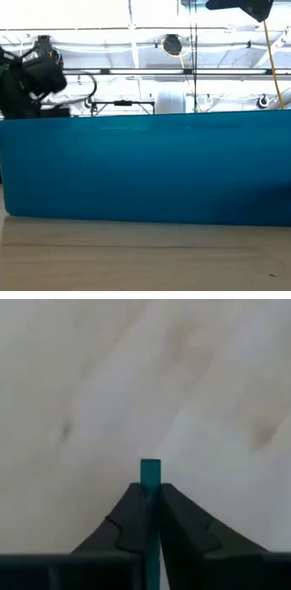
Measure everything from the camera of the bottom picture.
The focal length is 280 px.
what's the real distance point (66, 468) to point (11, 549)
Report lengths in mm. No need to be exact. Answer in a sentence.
Point (11, 549) lies at a distance from point (66, 468) of about 42 millimeters.

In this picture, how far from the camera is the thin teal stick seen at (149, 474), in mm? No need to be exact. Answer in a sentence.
From where the picture was taken, the thin teal stick seen at (149, 474) is about 103 millimeters away.

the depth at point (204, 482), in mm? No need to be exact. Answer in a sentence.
The picture puts point (204, 482) at a depth of 137 millimeters.

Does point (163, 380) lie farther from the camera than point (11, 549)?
Yep.

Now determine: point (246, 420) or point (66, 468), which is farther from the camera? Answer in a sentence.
Of point (246, 420) and point (66, 468), the camera is farther from point (246, 420).

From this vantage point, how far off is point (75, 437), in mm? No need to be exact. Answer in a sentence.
From the look of it, point (75, 437) is 132 millimeters from the camera.

